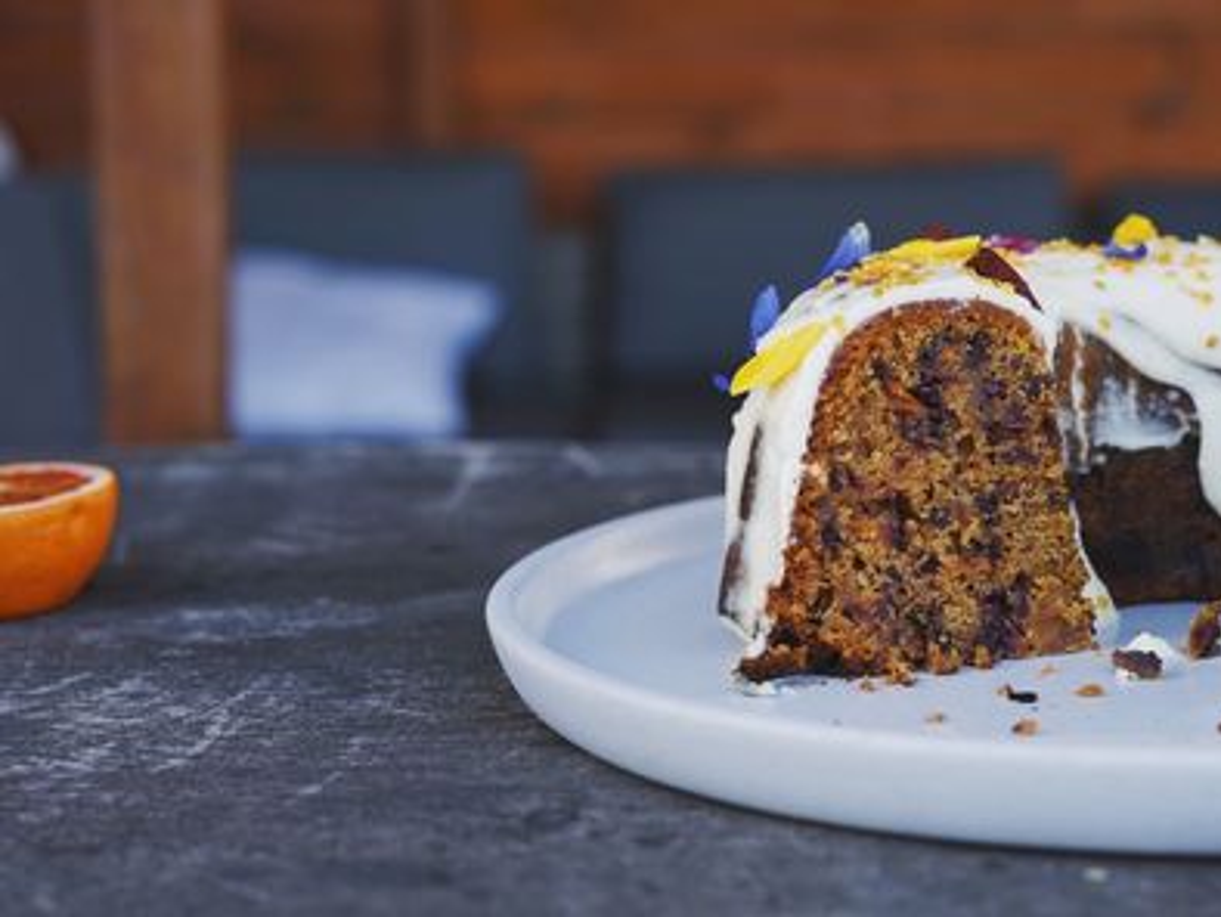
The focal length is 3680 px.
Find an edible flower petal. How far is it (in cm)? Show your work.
Position in the image: (779, 357)
Edge pixels: (732, 391), (838, 320)
Apparent size = sqrt((838 - 732)^2 + (391 - 320)^2) = 128 px
Actual size ≈ 2.6 cm
Distance = focal length * actual size / apparent size = 3680 * 2.6 / 128 = 74.8 cm
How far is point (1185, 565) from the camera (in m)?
0.843
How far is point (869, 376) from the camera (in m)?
0.761
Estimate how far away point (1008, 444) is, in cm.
78.5
